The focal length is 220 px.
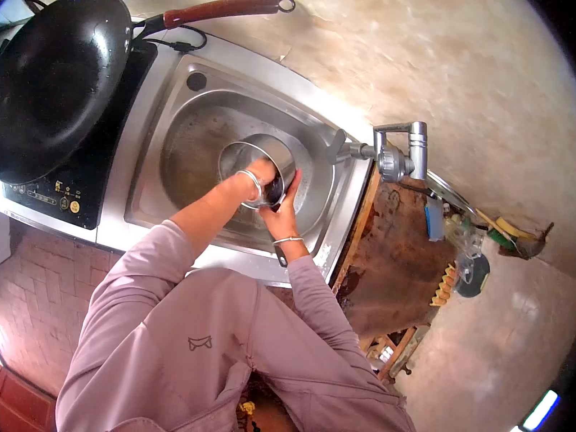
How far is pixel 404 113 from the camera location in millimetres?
425

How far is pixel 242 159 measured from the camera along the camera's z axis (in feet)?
1.551

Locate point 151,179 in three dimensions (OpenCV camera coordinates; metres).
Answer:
(-0.250, -0.069, 0.351)

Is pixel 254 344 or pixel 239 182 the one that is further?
pixel 239 182

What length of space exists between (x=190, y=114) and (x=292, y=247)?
0.389 m

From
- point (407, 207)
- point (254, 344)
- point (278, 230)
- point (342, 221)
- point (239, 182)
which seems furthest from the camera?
point (407, 207)

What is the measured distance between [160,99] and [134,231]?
26.2 centimetres

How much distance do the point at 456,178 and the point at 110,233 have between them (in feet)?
3.399

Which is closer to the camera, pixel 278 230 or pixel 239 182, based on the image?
pixel 239 182

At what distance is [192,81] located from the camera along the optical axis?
34.1 centimetres

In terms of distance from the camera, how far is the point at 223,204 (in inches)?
12.29

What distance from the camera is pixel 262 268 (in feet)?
1.649

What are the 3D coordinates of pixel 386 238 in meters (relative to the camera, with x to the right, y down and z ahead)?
(0.347, 0.077, 0.725)

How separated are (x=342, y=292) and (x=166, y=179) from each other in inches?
24.58

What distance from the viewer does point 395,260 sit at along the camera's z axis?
0.803 meters

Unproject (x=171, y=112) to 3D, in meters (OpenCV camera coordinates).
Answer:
(-0.212, -0.195, 0.340)

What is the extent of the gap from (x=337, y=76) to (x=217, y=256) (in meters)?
0.488

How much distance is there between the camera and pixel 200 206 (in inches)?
11.39

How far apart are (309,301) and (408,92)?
1.450 feet

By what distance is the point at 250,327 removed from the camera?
0.911ft

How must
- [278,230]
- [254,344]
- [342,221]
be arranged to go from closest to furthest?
[254,344] → [278,230] → [342,221]

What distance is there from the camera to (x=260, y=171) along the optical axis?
1.195 feet
